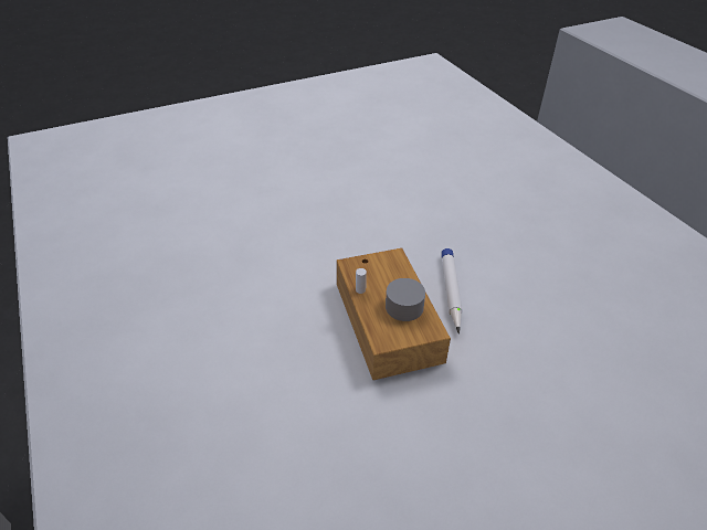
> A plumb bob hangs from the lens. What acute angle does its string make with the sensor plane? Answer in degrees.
42
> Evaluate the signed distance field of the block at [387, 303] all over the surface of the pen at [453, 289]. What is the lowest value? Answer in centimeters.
1.7
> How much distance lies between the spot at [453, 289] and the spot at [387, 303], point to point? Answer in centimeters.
7.1
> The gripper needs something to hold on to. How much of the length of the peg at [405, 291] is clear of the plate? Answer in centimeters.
1.5
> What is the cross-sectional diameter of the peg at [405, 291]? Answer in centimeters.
2.7
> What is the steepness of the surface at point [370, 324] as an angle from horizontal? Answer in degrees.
0
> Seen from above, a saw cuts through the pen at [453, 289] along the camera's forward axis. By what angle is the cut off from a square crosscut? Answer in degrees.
89
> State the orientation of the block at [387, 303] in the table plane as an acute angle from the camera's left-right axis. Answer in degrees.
74
